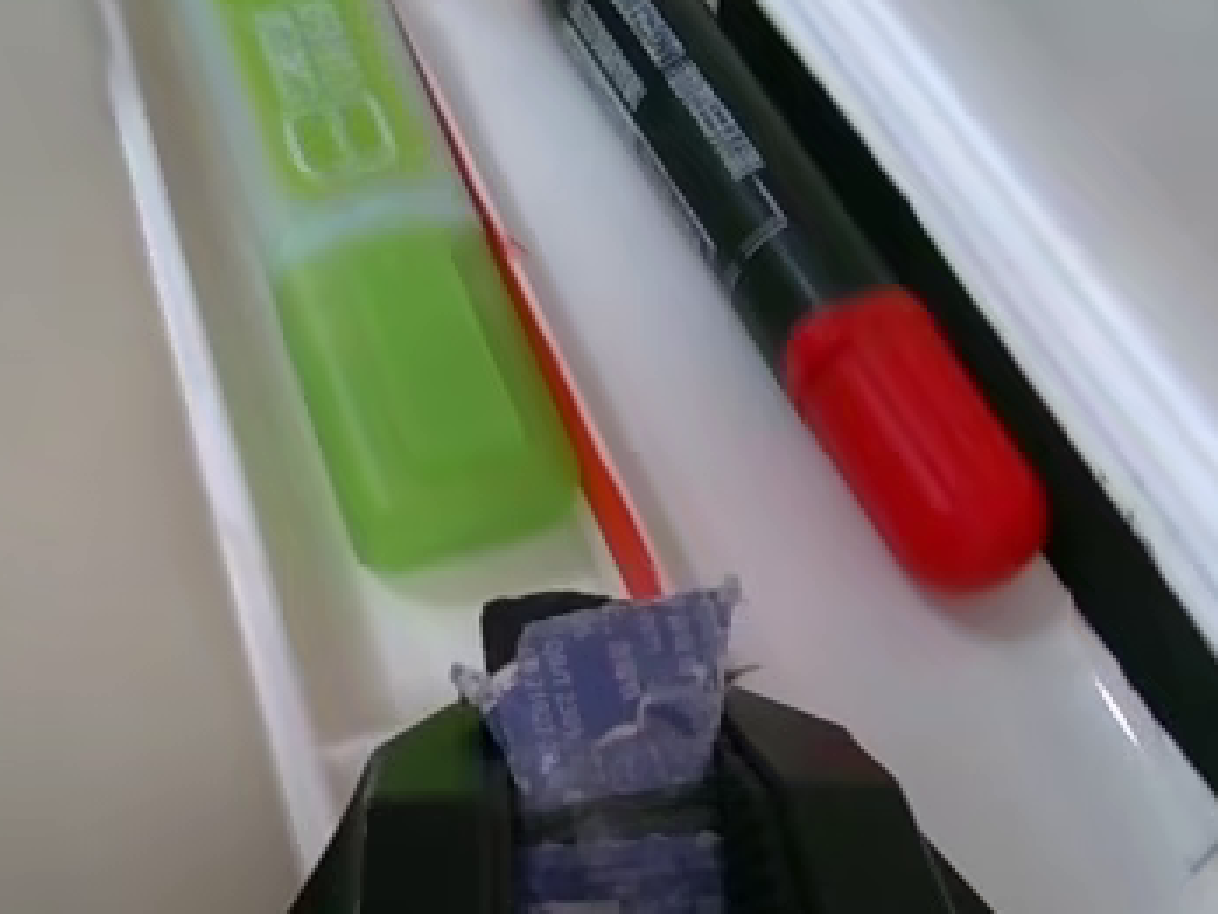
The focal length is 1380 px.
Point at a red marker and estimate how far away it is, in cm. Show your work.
Position in the image: (876, 383)
Edges: (715, 272), (831, 194)
Size in pixels = √((831 − 715)² + (272 − 194)²) = 140 px
Real size ≈ 1.7 cm
Distance = focal length × real size ÷ size in pixels = 1380 × 1.7 ÷ 140 = 16.8 cm
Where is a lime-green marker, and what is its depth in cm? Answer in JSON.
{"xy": [425, 400], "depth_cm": 14.8}
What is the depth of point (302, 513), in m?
0.157
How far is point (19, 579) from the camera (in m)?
0.152
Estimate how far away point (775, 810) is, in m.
0.072
